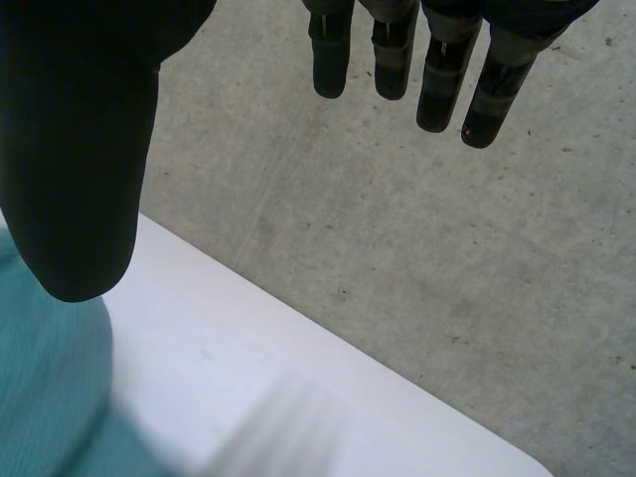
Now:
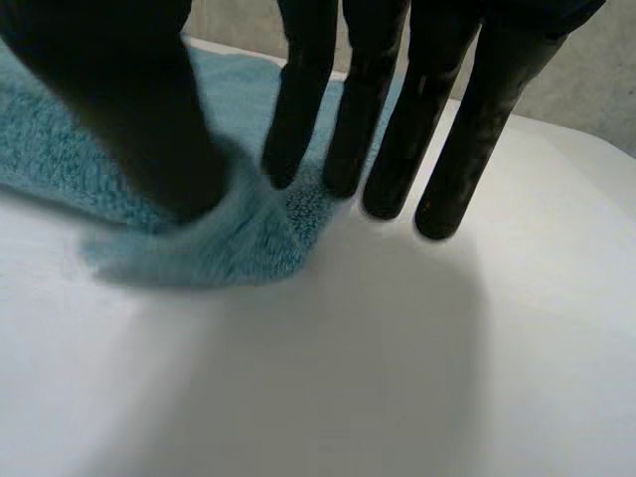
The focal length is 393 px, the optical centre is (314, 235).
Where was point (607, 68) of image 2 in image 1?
[571, 418]
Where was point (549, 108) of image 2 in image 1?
[516, 433]
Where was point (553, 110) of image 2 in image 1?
[520, 436]
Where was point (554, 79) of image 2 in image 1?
[523, 410]
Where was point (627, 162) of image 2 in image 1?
out of view
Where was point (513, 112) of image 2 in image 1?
[484, 424]
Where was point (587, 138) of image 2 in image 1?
out of view
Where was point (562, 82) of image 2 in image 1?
[531, 415]
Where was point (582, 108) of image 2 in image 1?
[547, 444]
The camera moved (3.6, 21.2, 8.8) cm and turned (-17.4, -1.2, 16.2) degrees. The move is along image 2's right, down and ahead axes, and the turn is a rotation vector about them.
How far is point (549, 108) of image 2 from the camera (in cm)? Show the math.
Same point in image 1: (516, 433)
Lens distortion: small
With the camera's turn undone = (516, 433) rotated by (17.4, 1.2, -16.2) degrees = (539, 244)
Shift in y = 244 - 108 = 136 px
Pixels from centre = 244 - 235 = 9 px
Depth = (focal length * move down - pixels from centre * move ahead) / shift = (393 * 21.2 - 9 * 8.8) / 136 = (8331.6 - 79.2) / 136 = 8252.4 / 136 = 60.7 cm
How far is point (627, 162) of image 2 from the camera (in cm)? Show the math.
Same point in image 1: out of view, so can't triangulate
Depth by eye ~ 43.9 cm
